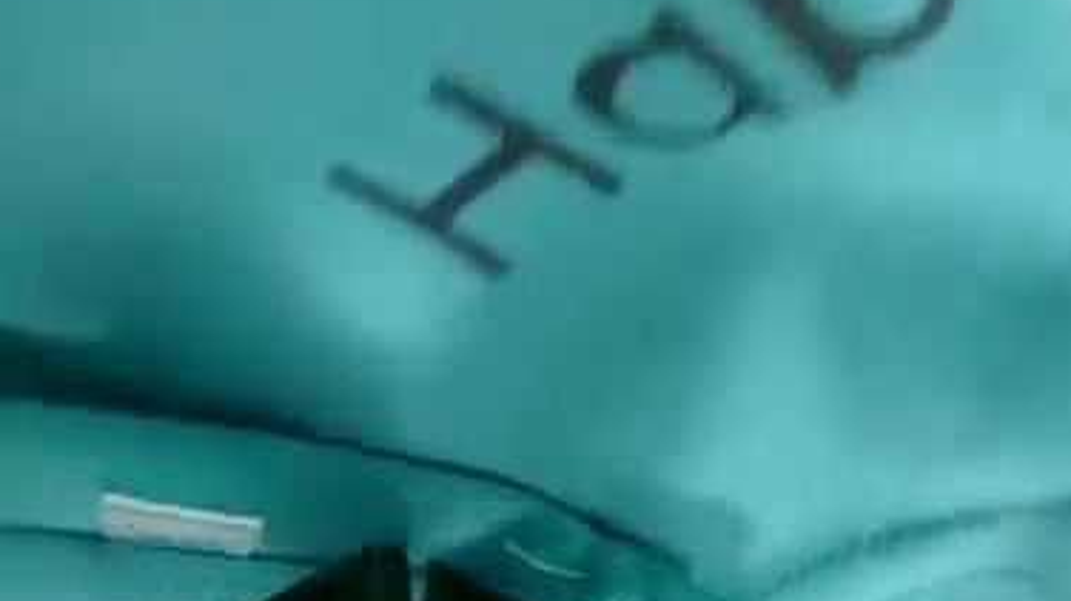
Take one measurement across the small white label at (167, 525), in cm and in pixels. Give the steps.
Physical size: about 1.8 cm
Endpoints: (97, 513), (260, 541)
Apparent size = sqrt((260 - 97)^2 + (541 - 513)^2) = 165 px
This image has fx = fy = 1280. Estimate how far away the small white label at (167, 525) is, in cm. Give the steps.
Distance from the camera = focal length * physical size / apparent size = 1280 * 1.8 / 165 = 14.0 cm
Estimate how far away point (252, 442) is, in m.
0.140
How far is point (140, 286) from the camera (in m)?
0.132
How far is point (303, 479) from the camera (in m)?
0.142
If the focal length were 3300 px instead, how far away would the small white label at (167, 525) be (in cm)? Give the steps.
Distance from the camera = focal length * physical size / apparent size = 3300 * 1.8 / 165 = 36.0 cm
